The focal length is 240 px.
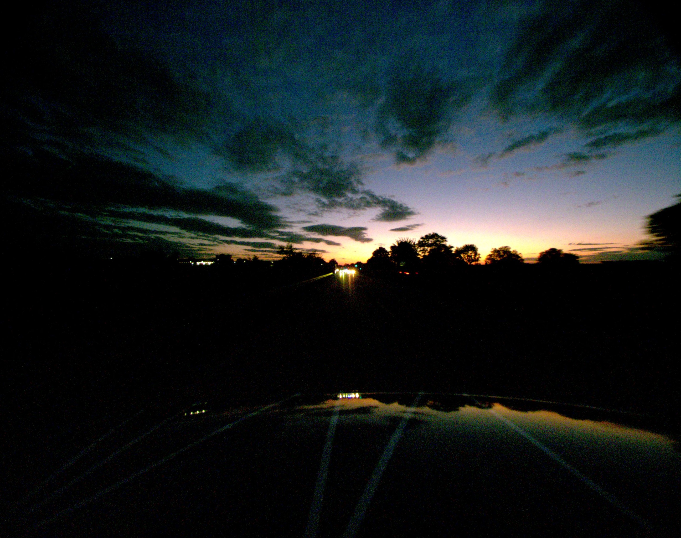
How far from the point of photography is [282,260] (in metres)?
77.7

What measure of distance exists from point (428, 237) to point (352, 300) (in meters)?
52.4

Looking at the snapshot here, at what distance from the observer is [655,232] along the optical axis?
743 inches

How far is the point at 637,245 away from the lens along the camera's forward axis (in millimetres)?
20962

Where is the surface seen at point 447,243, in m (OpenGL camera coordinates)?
(25.44, 6.68, -57.50)

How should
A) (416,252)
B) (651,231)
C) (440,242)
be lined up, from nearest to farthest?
(651,231)
(440,242)
(416,252)

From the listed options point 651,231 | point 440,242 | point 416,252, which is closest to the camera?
point 651,231

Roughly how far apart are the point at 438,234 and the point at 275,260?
4602 centimetres

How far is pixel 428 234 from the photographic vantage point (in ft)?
198

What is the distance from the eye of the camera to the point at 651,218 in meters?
18.2

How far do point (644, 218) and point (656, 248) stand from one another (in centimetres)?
277

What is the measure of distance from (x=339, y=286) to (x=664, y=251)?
90.7ft

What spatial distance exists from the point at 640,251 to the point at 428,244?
3563 cm

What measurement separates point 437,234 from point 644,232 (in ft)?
124

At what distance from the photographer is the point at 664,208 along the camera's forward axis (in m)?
20.5

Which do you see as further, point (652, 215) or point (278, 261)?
point (278, 261)

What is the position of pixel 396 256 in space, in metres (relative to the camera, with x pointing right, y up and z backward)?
(17.57, 5.00, -77.09)

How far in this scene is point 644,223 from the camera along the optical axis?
21308 millimetres

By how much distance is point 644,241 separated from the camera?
20460 mm

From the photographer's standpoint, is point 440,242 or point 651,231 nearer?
point 651,231

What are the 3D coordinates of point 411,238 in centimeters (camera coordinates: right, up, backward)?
(2253, 1077, -7713)

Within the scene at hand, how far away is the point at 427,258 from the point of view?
56116mm
